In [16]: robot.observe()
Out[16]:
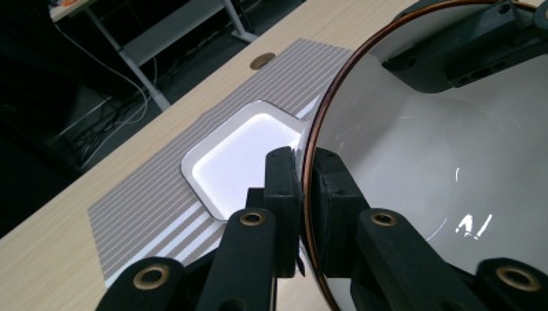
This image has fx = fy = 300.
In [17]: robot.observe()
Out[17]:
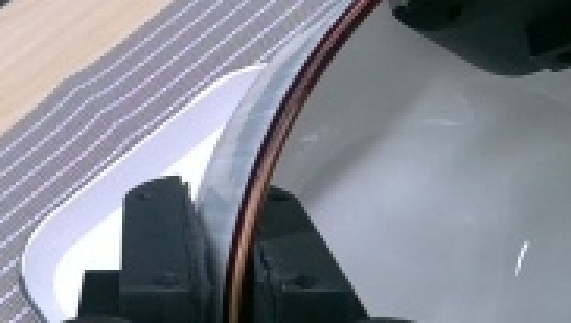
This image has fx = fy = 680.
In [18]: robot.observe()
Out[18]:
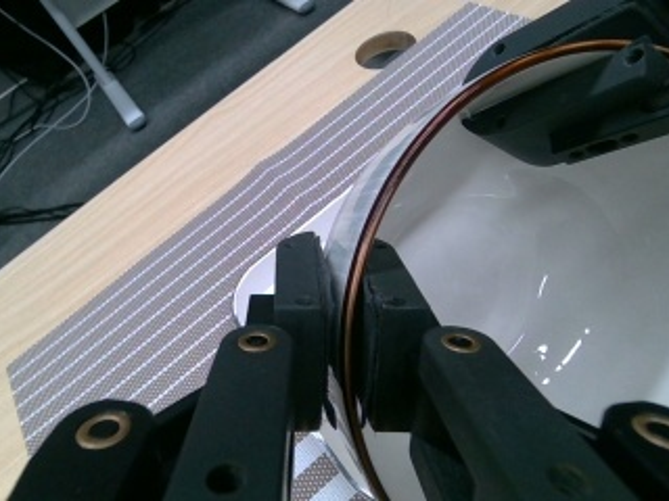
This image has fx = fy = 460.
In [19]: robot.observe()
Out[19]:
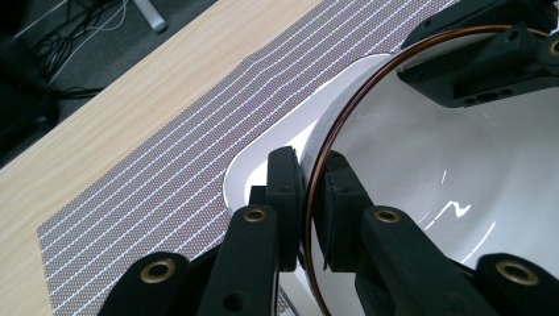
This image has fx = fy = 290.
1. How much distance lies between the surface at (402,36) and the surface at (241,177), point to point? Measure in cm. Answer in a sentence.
The distance is about 16.2 cm.
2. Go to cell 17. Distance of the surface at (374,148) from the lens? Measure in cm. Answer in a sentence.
It's roughly 13.9 cm from the lens.
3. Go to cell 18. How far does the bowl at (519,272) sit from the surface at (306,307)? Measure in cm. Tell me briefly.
About 9.4 cm.
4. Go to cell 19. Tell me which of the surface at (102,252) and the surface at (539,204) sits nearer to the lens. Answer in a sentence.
It looks like the surface at (539,204) is nearer.
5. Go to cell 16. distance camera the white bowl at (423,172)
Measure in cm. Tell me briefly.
Close to 14.5 cm.
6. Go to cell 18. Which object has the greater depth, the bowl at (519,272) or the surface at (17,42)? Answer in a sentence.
The surface at (17,42), it's more distant.
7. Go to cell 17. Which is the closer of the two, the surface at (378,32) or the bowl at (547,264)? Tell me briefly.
The surface at (378,32), by the look of it.
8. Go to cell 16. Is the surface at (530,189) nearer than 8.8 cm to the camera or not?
no
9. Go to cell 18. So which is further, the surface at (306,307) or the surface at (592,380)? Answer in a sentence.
The surface at (592,380) is further.
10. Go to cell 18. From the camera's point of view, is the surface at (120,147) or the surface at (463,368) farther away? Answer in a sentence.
The surface at (120,147) is the farther one.
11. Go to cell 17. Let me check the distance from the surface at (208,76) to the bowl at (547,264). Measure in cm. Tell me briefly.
Roughly 21.7 cm in a straight line.
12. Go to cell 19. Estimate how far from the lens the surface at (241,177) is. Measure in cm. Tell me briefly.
Approximately 19.2 cm.
